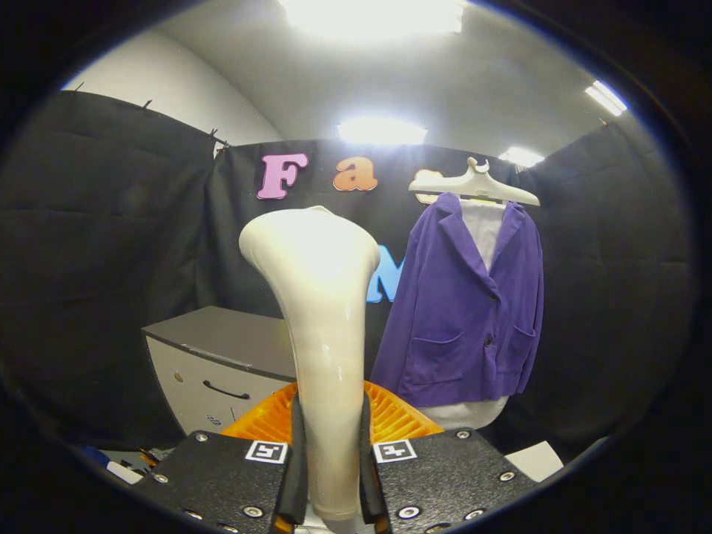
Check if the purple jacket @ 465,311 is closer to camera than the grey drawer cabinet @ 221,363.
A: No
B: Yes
A
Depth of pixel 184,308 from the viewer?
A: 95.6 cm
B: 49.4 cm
A
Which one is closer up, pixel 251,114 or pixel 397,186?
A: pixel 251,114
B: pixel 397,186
B
